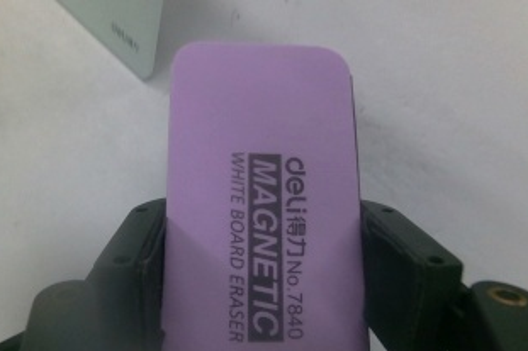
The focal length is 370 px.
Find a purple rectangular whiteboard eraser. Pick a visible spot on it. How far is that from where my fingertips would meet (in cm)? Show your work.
Where the fingertips would meet: at (256, 224), depth ≈ 11.2 cm
Purple rectangular whiteboard eraser: at (265, 343), depth ≈ 8.3 cm
Ahead = object depth − fingertip depth = 8.3 − 11.2 = -2.9 cm
Right of the fingertips ≈ 0.0 cm
Down from the fingertips ≈ 2.5 cm
Straight-line distance = √(ahead² + right² + down²) = √((-2.9)² + 0.0² + 2.5²) = 3.8 cm
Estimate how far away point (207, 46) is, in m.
0.10
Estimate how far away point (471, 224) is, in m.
0.16
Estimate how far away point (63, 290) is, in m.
0.07
